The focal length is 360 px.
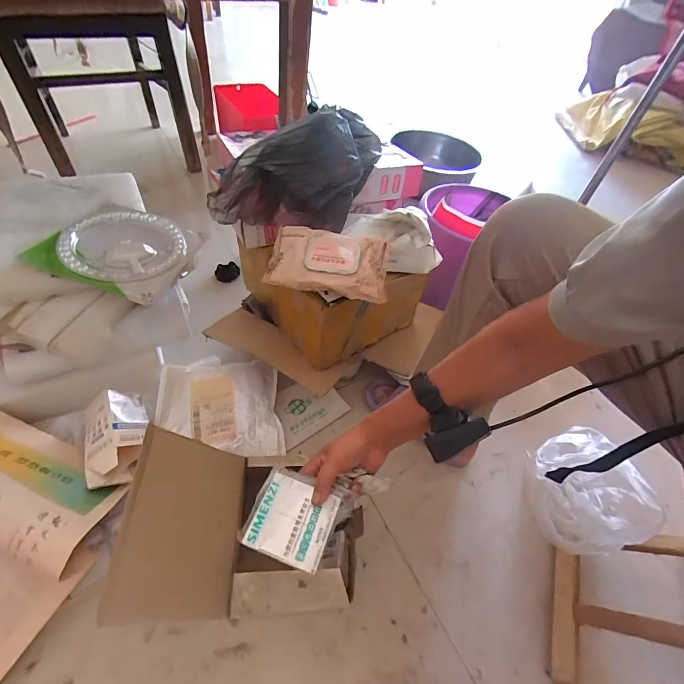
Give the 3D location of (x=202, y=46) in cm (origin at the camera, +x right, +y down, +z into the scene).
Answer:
(-51.3, -108.9, 132.4)

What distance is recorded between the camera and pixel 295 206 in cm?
56.6

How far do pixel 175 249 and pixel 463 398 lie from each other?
0.629 metres

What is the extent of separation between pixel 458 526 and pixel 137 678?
0.511 meters

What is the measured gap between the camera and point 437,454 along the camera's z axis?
0.404 m

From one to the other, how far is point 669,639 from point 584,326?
495 millimetres

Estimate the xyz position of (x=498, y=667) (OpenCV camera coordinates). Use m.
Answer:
(0.226, 0.468, 0.517)

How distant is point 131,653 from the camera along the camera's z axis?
47.7 centimetres

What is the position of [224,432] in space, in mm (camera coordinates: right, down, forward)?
(-207, 159, 633)

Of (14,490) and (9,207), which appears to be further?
(9,207)

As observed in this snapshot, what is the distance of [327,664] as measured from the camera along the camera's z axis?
1.585 ft

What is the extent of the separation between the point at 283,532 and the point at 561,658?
1.496 feet

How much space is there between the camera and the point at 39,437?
0.590m

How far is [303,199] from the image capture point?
567 millimetres

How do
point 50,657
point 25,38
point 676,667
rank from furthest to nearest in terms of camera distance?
1. point 25,38
2. point 676,667
3. point 50,657

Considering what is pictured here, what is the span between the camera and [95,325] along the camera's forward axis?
0.616 m

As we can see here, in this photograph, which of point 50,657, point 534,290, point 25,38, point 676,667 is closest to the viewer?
point 534,290

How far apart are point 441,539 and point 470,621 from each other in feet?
0.372

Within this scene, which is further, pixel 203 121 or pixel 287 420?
pixel 203 121

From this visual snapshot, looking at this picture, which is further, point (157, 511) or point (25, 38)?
point (25, 38)

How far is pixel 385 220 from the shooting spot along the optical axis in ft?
1.923

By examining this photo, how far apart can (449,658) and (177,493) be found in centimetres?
45.1

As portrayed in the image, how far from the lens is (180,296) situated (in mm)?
776
